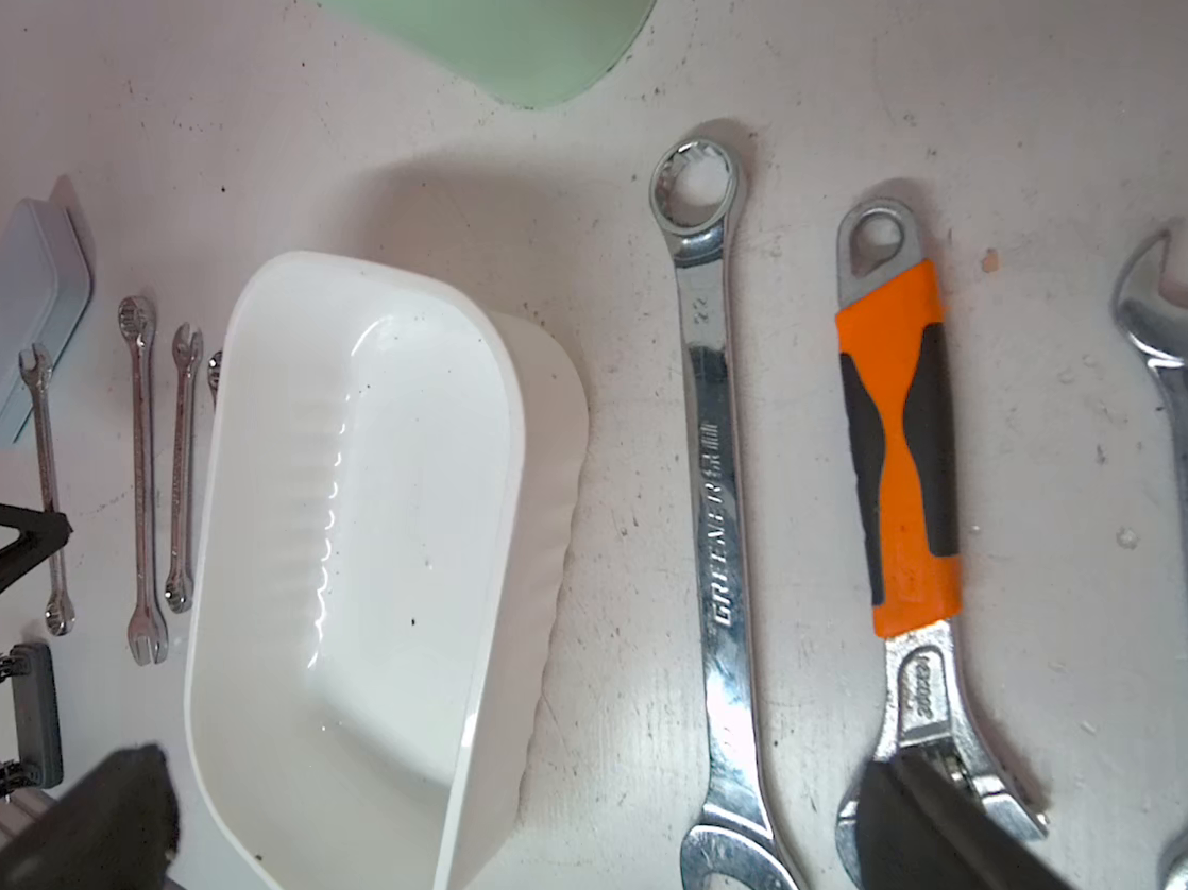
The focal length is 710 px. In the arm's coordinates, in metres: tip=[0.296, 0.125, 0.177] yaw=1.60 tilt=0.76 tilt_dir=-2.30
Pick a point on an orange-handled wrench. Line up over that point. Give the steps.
Orange-handled wrench: pixel (893, 317)
Where the gripper would land: (829, 570)
Error right in the picture ≈ 0.021 m
Error up in the picture ≈ 0.074 m
Picture right, in the arm's axes = (cos(yaw), sin(yaw)) = (cos(1.60), sin(1.60)) = (-0.029, 1.000)
Picture up, in the arm's axes = (-sin(yaw), cos(yaw)) = (-1.000, -0.029)
Move = error right × picture right + error up × picture up = 0.021 × (-0.029, 1.000) + 0.074 × (-1.000, -0.029) = (-0.075, 0.019) m
New position = tip + move = (0.296, 0.125) + (-0.075, 0.019) = (0.221, 0.144) m
Length of the move = √((-0.075)² + 0.019²) = 0.077 m
Lined up already (within 0.02 m)? 0.077 ≥ 0.02, so no
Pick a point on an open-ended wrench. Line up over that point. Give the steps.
Open-ended wrench: pixel (729, 843)
Where the gripper would land: (829, 570)
Error right in the picture ≈ -0.033 m
Error up in the picture ≈ -0.093 m
Picture right, in the arm's axes = (cos(yaw), sin(yaw)) = (cos(1.60), sin(1.60)) = (-0.029, 1.000)
Picture up, in the arm's axes = (-sin(yaw), cos(yaw)) = (-1.000, -0.029)
Move = error right × picture right + error up × picture up = -0.033 × (-0.029, 1.000) + (-0.093) × (-1.000, -0.029) = (0.094, -0.030) m
New position = tip + move = (0.296, 0.125) + (0.094, -0.030) = (0.390, 0.095) m
Length of the move = √(0.094² + (-0.030)²) = 0.099 m
Lined up already (within 0.02 m)? 0.099 ≥ 0.02, so no
